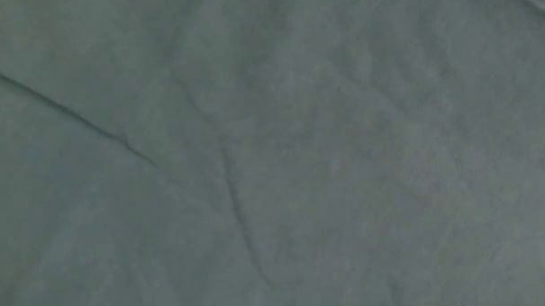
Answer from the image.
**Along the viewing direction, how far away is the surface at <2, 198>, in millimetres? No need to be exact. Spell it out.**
Two hundred fifty-five millimetres

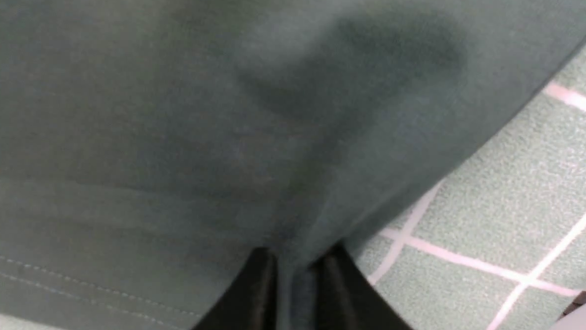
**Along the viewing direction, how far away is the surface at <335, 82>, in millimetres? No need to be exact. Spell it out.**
Ninety-two millimetres

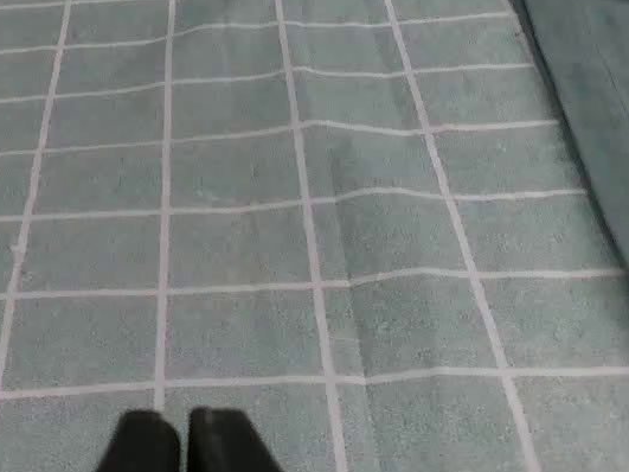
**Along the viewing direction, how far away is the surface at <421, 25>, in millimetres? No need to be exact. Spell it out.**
Four hundred fifty millimetres

